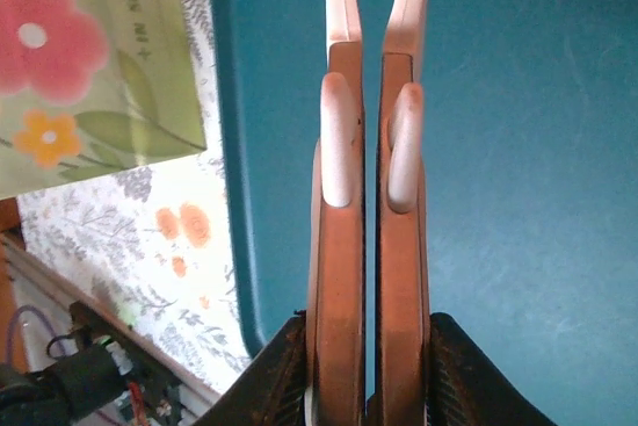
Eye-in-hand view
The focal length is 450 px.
[request] If this image were displayed mirrored, would the part of the bag near (93, 93) show up on the left or right half?
[reply] right
[request] If you counted objects on each side of the photo's vertical midline, which side's count, right or left, would leave out the bag near (93, 93)?
[reply] right
